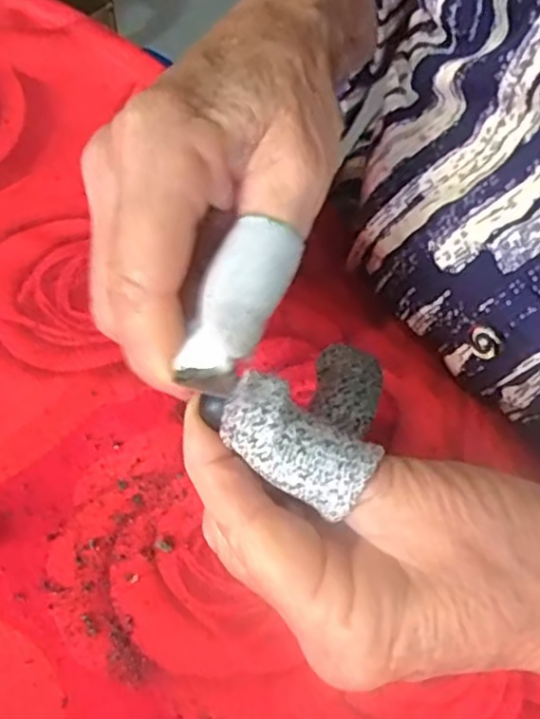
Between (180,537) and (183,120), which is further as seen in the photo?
(180,537)

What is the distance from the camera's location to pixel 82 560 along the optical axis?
0.209m

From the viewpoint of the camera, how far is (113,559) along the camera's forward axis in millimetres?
211

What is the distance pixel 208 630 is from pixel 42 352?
116 mm

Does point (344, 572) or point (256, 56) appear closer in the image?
point (344, 572)

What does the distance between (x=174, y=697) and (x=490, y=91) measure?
20.5cm

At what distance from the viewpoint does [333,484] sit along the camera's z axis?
168 millimetres

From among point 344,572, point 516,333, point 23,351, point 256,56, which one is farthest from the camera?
point 23,351

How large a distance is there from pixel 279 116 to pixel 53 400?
12.1 cm

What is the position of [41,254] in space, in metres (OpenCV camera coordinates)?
(-0.091, -0.041, 0.260)

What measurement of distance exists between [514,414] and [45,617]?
0.173m

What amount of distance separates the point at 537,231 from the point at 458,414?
2.85 inches

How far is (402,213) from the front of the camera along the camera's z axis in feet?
0.786

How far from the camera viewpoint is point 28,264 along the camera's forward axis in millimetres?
257

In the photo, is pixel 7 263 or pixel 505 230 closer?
pixel 505 230

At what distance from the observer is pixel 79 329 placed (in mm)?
246

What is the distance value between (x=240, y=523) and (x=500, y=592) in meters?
0.065

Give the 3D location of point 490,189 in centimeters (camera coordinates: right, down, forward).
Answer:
(6.6, -5.0, 21.1)

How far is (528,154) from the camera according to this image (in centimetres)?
20.2

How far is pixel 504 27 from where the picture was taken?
0.206m

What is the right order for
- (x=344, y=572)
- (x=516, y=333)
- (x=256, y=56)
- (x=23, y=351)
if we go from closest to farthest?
(x=344, y=572) → (x=256, y=56) → (x=516, y=333) → (x=23, y=351)

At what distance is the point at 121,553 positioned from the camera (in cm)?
21.3

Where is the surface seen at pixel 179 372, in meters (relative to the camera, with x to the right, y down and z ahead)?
(-0.026, 0.004, 0.184)
